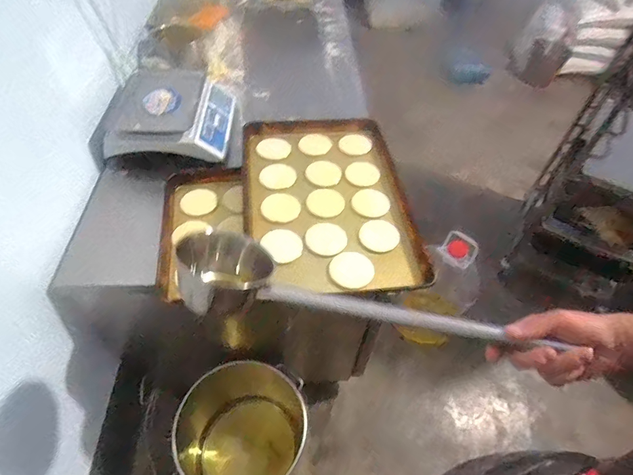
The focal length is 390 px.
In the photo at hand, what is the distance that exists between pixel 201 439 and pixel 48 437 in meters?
0.510

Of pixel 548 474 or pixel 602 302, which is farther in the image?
pixel 602 302

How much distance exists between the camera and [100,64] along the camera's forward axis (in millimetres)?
1131

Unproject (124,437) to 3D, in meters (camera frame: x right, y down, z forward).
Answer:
(-0.623, 0.647, 1.253)

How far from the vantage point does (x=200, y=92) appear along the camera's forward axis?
48.35 inches

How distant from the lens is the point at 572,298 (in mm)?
1721

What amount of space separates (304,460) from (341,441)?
0.173m

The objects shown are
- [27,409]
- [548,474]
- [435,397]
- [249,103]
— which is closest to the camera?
[548,474]

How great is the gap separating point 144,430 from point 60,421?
1.450ft

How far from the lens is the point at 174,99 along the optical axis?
1167 mm

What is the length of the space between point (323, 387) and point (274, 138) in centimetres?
92.6

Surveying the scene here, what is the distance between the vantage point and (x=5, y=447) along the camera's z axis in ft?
2.569

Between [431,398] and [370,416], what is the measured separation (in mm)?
247

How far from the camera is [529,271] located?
5.630 feet

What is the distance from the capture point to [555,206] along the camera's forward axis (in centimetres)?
146.8

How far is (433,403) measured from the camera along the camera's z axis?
146.9 centimetres

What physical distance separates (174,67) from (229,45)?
0.424 m

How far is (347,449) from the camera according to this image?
1405mm

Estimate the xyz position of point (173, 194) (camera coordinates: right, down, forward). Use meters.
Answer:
(-0.380, -0.115, 1.027)

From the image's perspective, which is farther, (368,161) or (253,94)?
(253,94)

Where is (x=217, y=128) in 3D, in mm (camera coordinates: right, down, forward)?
(-299, -331, 1167)

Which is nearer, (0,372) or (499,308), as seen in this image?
(0,372)

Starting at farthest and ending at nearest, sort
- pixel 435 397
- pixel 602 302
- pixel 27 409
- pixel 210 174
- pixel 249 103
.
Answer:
pixel 602 302 > pixel 435 397 > pixel 249 103 > pixel 210 174 > pixel 27 409
